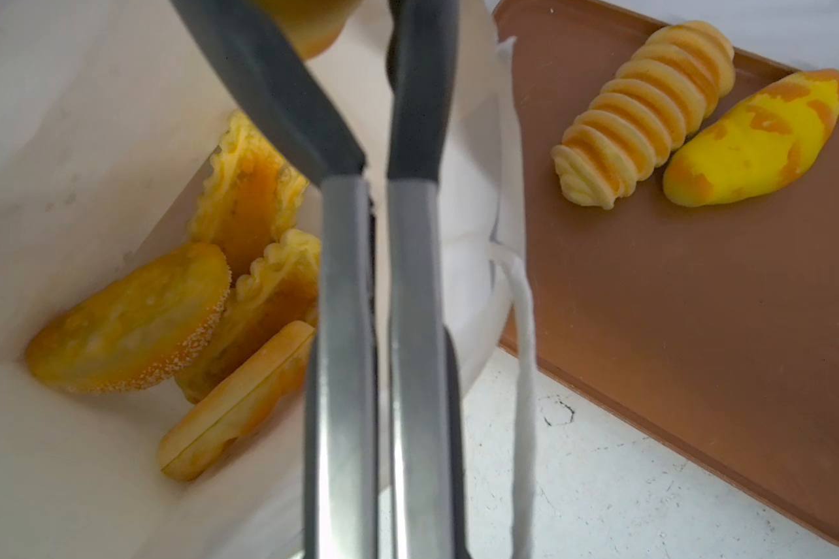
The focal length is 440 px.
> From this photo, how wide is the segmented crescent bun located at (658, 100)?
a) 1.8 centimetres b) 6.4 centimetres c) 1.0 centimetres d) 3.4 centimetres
b
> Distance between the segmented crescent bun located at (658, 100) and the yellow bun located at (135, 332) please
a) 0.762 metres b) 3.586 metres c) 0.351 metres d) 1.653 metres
c
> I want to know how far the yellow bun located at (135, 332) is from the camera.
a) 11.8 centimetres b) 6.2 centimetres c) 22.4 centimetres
c
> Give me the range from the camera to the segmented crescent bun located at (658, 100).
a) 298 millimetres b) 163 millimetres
a
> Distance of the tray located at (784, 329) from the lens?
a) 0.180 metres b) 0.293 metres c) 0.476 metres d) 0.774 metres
b
